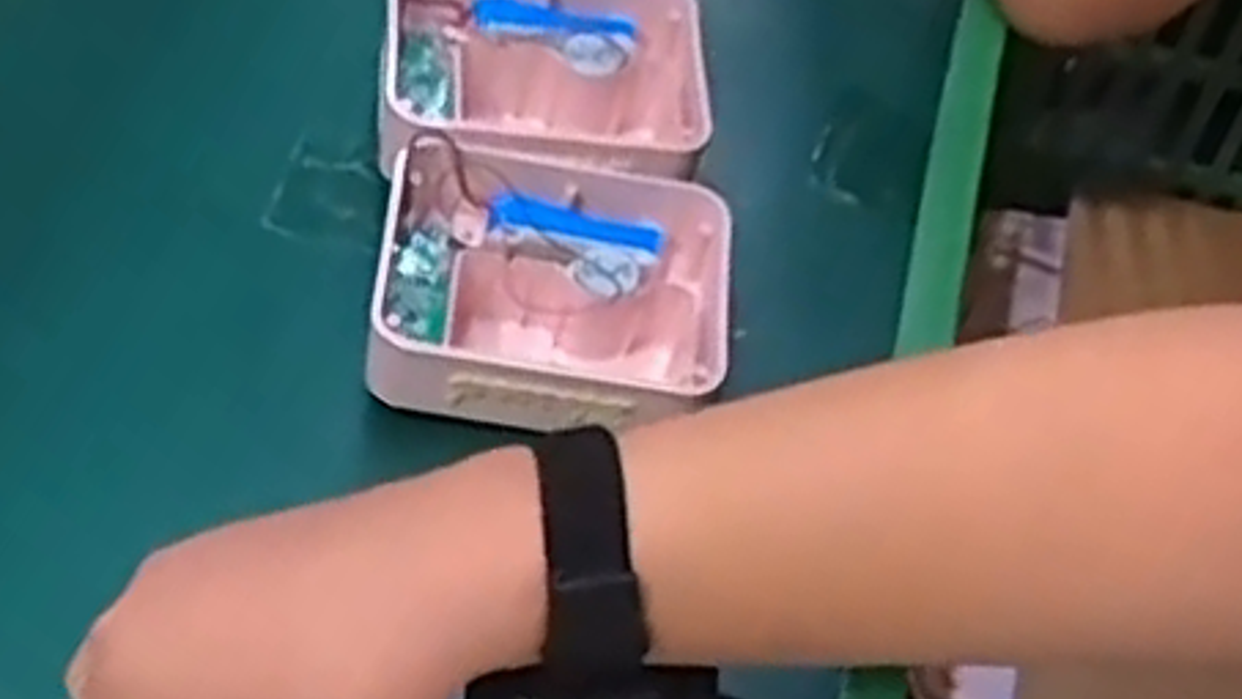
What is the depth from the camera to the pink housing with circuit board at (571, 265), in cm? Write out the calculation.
Edges: (374, 281), (730, 281)
Physical span across the view ≈ 13.3 cm
Span in pixels = 730 - 374 = 356 px
Focal length ≈ 1630 px
Depth = focal length × physical span / span in pixels = 1630 × 13.3 / 356 = 60.9 cm
